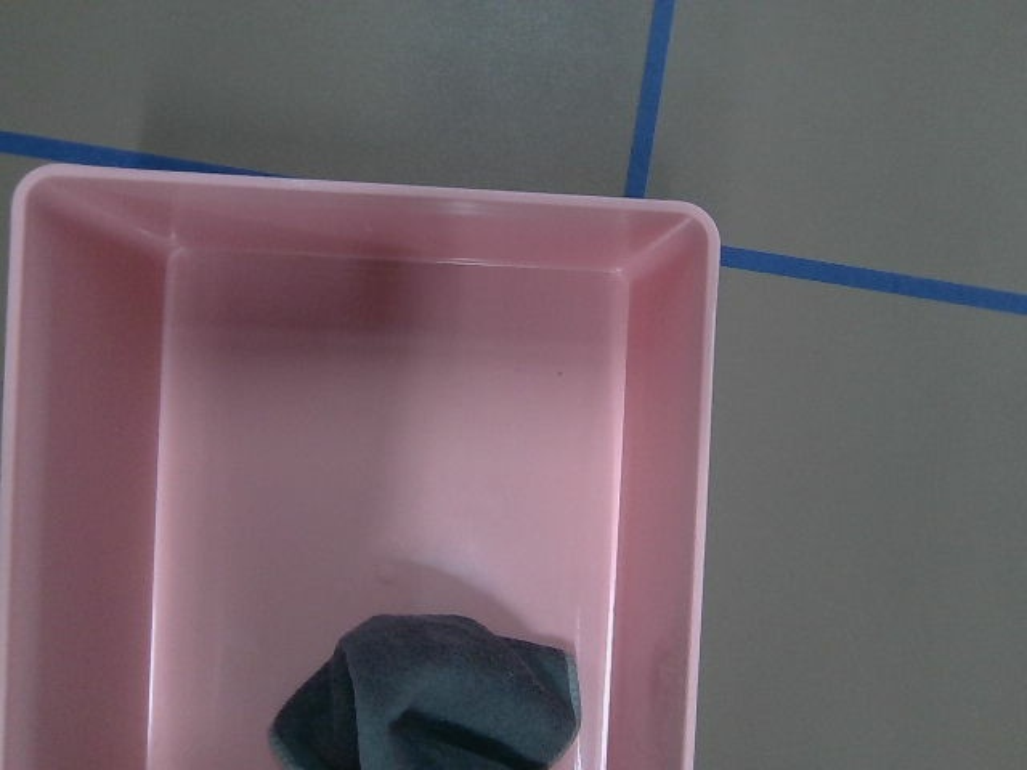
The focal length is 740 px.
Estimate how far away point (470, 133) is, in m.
0.360
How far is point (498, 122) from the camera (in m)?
0.360
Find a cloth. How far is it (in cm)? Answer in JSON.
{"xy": [435, 700], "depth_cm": 31.2}
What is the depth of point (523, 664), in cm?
34.8
